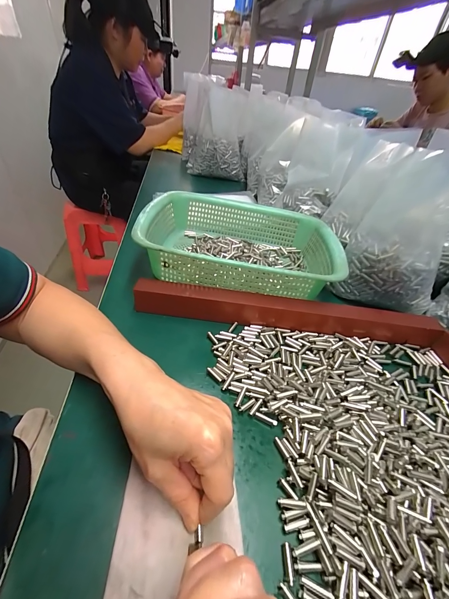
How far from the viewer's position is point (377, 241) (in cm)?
37.7

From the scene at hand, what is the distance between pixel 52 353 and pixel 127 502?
0.150 metres

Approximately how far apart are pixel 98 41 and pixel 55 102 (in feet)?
0.782

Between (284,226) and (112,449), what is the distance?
1.442ft

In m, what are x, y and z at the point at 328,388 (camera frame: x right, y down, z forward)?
(0.111, 0.094, 0.282)

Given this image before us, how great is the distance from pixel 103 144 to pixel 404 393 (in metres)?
1.191

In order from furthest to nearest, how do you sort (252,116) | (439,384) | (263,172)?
(252,116)
(263,172)
(439,384)

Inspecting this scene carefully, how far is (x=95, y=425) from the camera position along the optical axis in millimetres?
236

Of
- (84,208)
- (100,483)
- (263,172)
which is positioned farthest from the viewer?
(84,208)

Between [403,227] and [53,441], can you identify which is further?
[403,227]

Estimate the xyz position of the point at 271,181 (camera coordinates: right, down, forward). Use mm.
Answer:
(114, -289, 649)

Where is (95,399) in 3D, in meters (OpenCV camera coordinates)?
(-0.122, 0.095, 0.252)

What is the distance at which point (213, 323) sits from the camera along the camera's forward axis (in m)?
0.355

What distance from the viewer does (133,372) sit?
8.11 inches

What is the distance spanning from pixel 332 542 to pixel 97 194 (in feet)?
4.216

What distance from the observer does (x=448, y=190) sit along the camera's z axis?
347 millimetres

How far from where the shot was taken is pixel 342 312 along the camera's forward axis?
343 mm

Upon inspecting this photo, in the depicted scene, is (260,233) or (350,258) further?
(260,233)

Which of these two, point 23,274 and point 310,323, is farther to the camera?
point 310,323

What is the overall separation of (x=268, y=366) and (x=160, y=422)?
6.20 inches

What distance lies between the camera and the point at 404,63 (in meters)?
1.113

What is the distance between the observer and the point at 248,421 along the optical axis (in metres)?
0.258

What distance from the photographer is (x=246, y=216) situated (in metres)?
0.503
